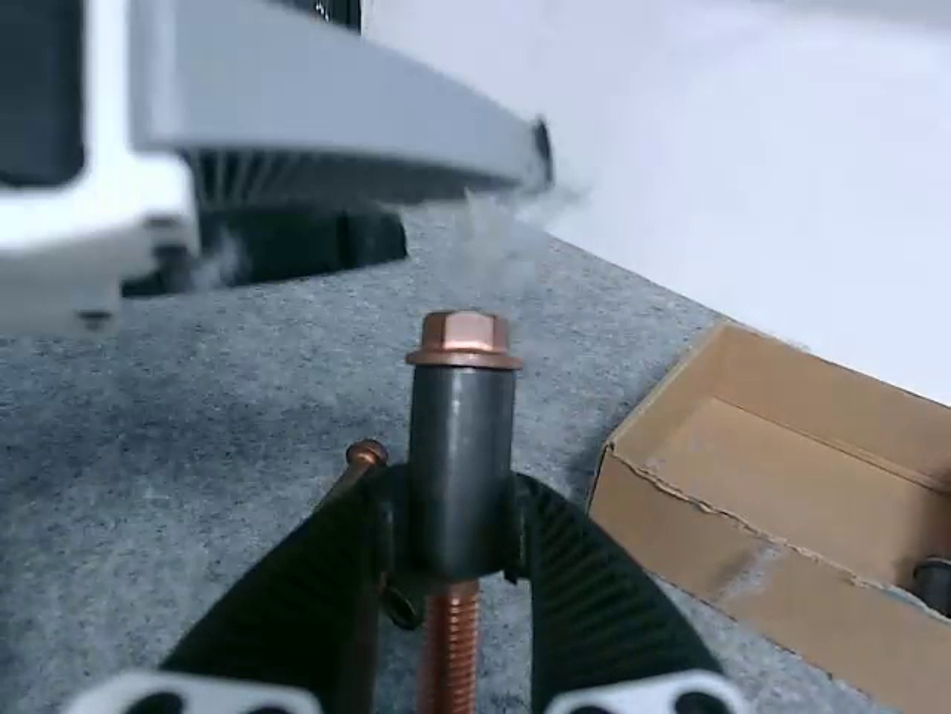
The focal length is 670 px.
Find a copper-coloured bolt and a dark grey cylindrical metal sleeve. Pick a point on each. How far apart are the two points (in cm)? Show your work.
Copper-coloured bolt: at (464, 338), depth ≈ 11.2 cm
Dark grey cylindrical metal sleeve: at (464, 405), depth ≈ 10.7 cm
Gap across the image ≈ 1.1 cm
Depth gap = 11.2 − 10.7 = 0.5 cm
Distance = √(gap across the image² + depth gap²) = √(1.1² + 0.5²) = 1.2 cm
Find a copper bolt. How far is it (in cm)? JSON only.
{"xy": [450, 650], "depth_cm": 11.1}
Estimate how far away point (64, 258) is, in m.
0.092
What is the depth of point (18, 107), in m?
0.086
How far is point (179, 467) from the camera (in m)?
0.300
